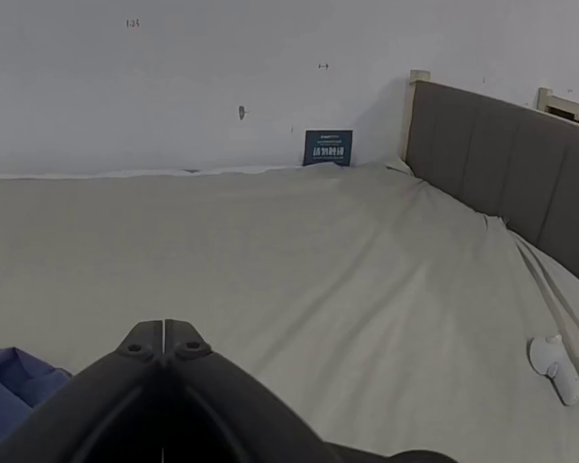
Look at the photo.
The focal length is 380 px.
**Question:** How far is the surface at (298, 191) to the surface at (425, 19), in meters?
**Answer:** I get 0.83 meters.

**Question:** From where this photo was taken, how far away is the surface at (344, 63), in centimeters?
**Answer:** Around 121 centimeters.

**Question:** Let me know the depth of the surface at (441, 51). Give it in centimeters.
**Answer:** 130 centimeters.

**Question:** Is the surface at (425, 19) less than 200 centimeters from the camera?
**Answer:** yes

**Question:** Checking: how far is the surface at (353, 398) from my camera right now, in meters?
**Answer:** The depth is 0.48 meters.

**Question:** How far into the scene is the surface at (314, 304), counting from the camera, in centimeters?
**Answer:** 63 centimeters.

